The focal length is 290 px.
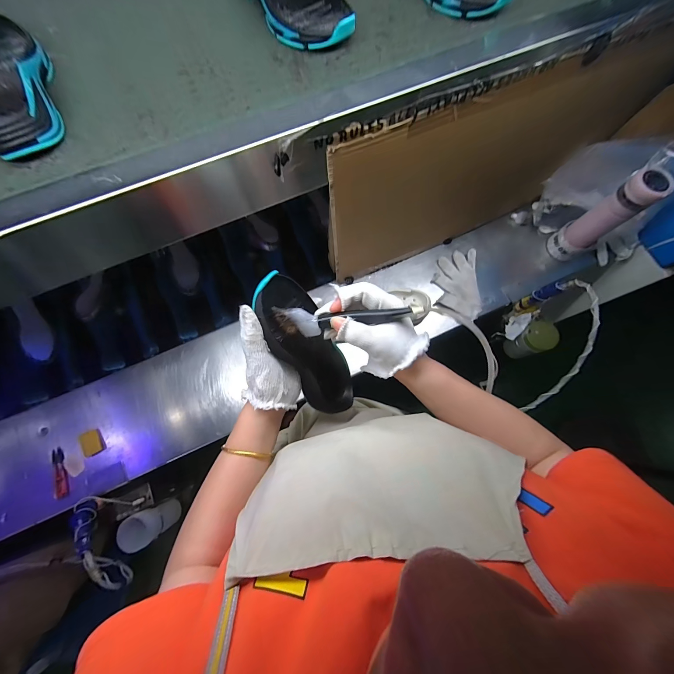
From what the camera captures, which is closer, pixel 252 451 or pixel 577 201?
pixel 252 451

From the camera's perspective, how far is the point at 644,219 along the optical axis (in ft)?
2.314

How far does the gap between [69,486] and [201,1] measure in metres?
0.886

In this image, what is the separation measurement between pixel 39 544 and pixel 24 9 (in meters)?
1.188

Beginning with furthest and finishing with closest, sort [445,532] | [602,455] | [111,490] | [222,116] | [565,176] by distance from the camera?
[565,176]
[111,490]
[222,116]
[602,455]
[445,532]

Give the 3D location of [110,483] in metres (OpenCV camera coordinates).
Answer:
(-0.483, 0.311, 0.610)

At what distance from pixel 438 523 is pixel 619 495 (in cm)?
15.6

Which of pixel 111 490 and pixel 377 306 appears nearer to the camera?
pixel 377 306

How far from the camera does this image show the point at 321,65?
0.344 m

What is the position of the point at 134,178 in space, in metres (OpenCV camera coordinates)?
(-0.209, -0.164, 0.296)

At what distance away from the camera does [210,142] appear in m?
0.312

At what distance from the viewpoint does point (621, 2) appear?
1.243 feet

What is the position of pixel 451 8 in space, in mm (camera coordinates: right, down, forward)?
(145, -415, 362)

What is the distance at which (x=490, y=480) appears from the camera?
0.219 meters

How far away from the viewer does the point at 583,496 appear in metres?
0.228

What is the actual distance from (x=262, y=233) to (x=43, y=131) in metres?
0.438

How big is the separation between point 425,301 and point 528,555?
1.845ft

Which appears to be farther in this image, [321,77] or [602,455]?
[321,77]

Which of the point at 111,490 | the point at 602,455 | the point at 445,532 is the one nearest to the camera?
the point at 445,532

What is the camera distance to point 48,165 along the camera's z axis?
30.8 cm

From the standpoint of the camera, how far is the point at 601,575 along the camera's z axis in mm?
169

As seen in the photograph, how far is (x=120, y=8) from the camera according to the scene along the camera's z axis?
373mm

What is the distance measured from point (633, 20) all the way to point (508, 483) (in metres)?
0.609
